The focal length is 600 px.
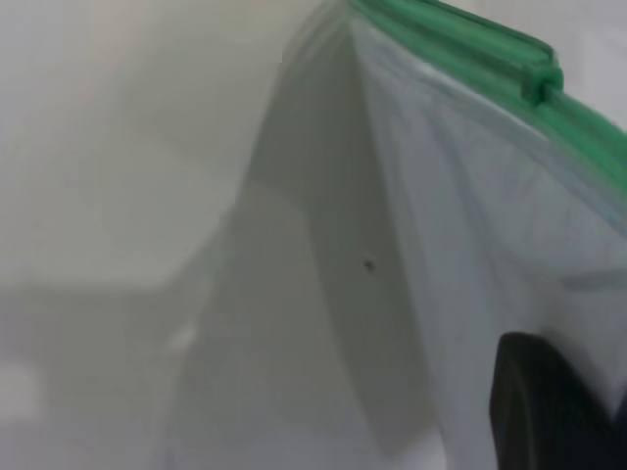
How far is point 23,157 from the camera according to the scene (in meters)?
0.290

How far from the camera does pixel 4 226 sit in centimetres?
28.1

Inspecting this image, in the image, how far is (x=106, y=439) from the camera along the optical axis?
0.283 metres

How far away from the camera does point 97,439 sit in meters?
0.282

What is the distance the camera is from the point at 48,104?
29.7 cm

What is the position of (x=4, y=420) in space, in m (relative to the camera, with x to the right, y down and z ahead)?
(-0.141, 0.080, 0.271)

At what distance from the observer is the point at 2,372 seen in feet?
0.895

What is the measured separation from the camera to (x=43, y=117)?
29.6 centimetres

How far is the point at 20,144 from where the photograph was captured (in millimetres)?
291

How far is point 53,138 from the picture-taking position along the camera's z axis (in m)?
0.297
